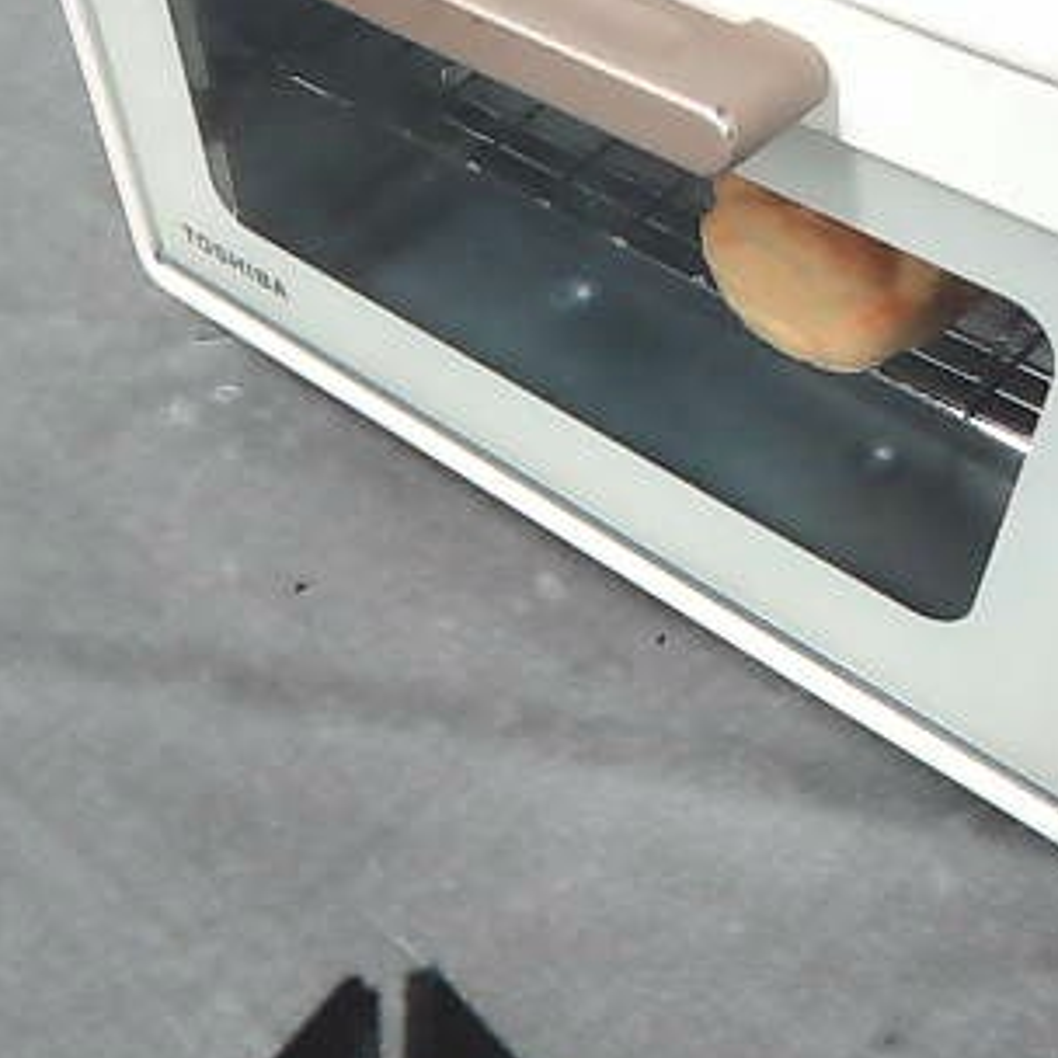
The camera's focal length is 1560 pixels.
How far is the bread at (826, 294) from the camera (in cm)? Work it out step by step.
Real size ~ 4.7 cm
Endpoints: (704, 239), (926, 340)
Size in the image = sqrt((926 - 704)**2 + (340 - 239)**2) = 244 px
Distance from the camera = focal length * real size / size in the image = 1560 * 4.7 / 244 = 30.0 cm
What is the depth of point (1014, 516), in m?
0.291
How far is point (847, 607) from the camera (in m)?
0.347
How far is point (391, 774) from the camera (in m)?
0.401
